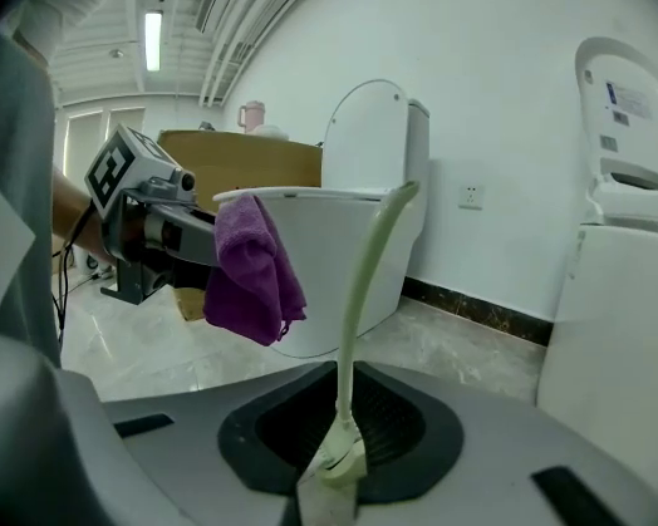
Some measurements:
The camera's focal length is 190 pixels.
foreground pick, the point at 175,187 vs the point at 358,193 - the point at 175,187
Euclidean distance the point at 175,187 to the point at 397,347 - 22.6 inches
which farther the point at 397,347 or the point at 446,186 - the point at 446,186
the point at 462,193 compared to the point at 242,296, nearer - the point at 242,296
